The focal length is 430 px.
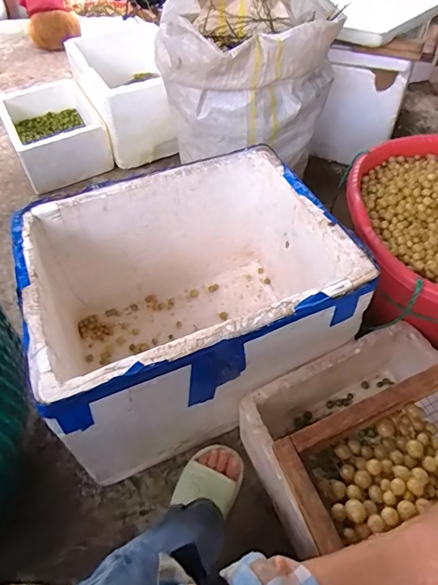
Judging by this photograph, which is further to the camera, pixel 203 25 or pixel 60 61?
pixel 60 61

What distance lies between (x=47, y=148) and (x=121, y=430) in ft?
2.82

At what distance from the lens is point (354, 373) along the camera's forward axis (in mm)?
773

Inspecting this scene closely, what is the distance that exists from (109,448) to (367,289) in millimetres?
447

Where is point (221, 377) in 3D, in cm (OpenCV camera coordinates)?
(0.4, 11.9, 65.4)

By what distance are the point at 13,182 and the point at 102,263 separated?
64.1cm

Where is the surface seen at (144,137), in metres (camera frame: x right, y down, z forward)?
(-0.223, -0.464, 1.237)

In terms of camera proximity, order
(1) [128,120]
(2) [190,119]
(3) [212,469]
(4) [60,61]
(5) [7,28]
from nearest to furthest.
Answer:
(3) [212,469]
(2) [190,119]
(1) [128,120]
(4) [60,61]
(5) [7,28]

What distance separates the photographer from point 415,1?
1.17 meters

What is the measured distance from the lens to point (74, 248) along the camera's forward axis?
818 mm

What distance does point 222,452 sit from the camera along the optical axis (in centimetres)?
79.2

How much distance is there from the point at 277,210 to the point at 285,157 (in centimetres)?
23.6

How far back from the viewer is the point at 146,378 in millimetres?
568

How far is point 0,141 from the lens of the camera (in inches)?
56.35

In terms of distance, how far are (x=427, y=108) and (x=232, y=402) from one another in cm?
134.0

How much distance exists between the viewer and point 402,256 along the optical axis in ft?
2.49

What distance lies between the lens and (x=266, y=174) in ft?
2.72

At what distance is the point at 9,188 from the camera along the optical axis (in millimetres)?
1284

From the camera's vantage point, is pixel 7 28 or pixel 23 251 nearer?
pixel 23 251

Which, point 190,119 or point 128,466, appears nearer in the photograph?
point 128,466

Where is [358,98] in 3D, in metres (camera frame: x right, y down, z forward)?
(0.390, -0.539, 1.133)

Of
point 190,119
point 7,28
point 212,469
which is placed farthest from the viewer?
point 7,28

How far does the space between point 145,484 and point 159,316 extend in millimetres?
323
